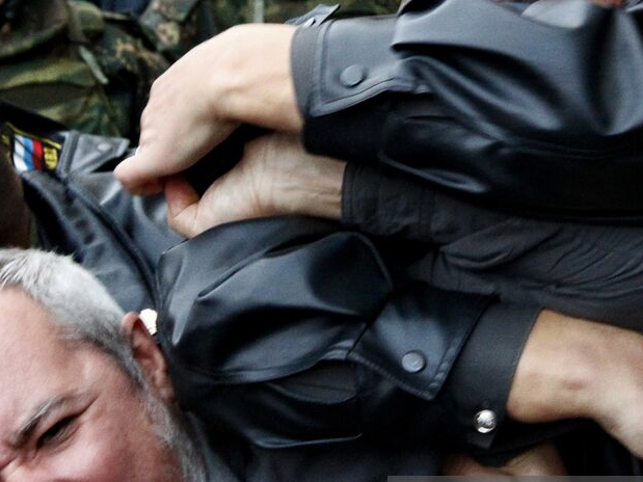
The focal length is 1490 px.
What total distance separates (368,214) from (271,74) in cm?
20

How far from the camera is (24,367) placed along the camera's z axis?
2.09 m

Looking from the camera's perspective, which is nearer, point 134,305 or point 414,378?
point 414,378

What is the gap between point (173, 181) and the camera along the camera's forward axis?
191cm

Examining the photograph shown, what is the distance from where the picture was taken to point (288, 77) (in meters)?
1.68

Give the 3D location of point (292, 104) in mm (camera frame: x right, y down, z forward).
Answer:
(-33, -154, 1680)

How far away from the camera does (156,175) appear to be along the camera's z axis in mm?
1869

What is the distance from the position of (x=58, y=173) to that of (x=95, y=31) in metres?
1.84

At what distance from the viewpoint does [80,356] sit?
2.13 metres

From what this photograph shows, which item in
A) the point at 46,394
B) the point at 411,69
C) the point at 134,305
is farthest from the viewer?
the point at 134,305

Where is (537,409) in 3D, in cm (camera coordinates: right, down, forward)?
(25, 20, 173)

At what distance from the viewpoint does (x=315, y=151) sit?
5.52ft

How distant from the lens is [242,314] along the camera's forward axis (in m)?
1.75

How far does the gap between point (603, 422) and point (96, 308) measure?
0.81m

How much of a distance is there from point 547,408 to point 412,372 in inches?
6.4

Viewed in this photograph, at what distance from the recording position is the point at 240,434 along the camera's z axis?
1.97m

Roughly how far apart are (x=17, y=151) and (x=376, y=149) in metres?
1.69

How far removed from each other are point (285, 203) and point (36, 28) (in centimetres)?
304

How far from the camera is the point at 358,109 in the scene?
163cm

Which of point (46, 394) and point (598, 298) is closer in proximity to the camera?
point (598, 298)

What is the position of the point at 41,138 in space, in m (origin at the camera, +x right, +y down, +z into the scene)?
(-0.61, -0.22, 3.29)

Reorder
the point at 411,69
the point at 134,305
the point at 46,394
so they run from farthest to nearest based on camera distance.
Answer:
1. the point at 134,305
2. the point at 46,394
3. the point at 411,69

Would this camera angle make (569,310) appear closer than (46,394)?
Yes
